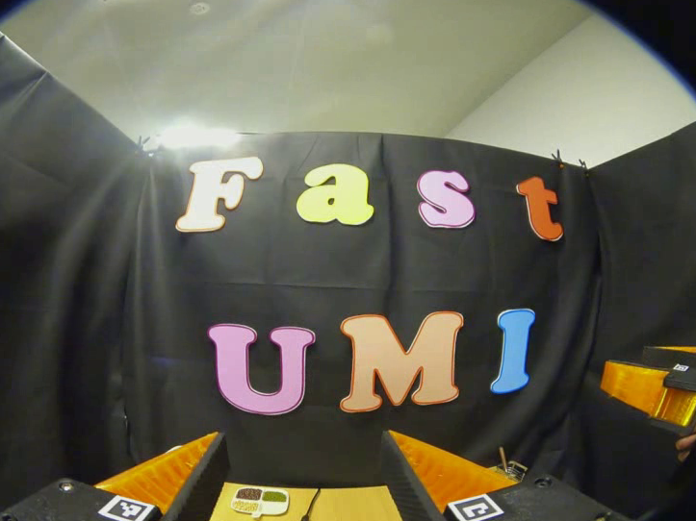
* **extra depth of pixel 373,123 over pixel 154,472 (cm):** 238
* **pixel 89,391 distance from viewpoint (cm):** 54
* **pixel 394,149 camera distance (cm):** 100
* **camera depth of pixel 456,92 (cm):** 202
